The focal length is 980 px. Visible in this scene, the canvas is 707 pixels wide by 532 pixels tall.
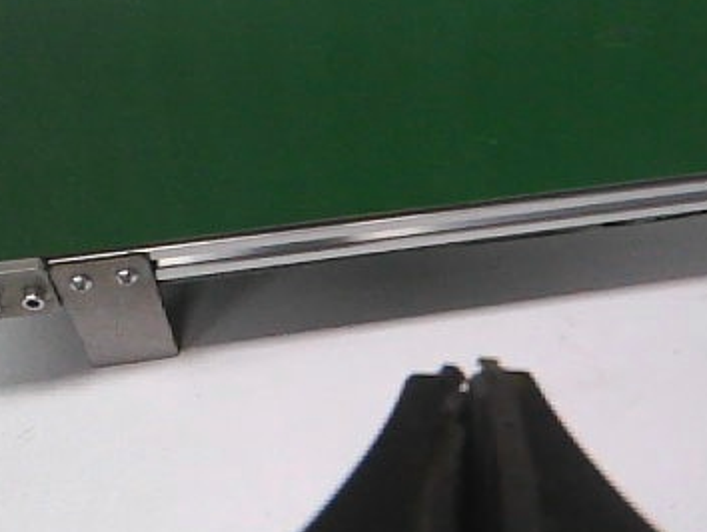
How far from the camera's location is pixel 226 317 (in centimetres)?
42.5

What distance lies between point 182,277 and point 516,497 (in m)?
0.298

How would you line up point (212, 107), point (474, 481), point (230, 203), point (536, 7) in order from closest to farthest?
point (474, 481)
point (230, 203)
point (212, 107)
point (536, 7)

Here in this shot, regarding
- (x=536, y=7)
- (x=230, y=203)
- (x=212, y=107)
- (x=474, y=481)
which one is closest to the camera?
(x=474, y=481)

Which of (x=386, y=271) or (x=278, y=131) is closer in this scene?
(x=278, y=131)

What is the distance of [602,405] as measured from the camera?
0.392m

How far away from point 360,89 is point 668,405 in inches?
7.10

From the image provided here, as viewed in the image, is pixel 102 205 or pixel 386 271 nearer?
pixel 102 205

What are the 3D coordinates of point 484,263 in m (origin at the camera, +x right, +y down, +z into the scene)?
(0.058, -0.001, 0.436)

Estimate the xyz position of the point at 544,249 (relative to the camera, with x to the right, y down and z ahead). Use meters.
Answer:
(0.086, -0.007, 0.439)

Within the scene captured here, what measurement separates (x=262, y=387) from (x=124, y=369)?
0.056 meters

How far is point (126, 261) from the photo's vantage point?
361 millimetres

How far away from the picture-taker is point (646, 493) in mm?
371

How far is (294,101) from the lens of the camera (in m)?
0.400

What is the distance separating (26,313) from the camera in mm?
372

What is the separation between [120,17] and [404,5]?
4.82 inches

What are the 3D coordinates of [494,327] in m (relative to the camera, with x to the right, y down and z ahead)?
(0.060, 0.026, 0.416)

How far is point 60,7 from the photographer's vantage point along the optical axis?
43.7 cm

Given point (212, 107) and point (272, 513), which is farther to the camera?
point (212, 107)

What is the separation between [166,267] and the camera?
371mm

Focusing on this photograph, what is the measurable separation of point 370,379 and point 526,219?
92mm

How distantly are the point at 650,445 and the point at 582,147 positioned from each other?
0.396 ft

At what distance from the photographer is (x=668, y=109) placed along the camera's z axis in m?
0.390
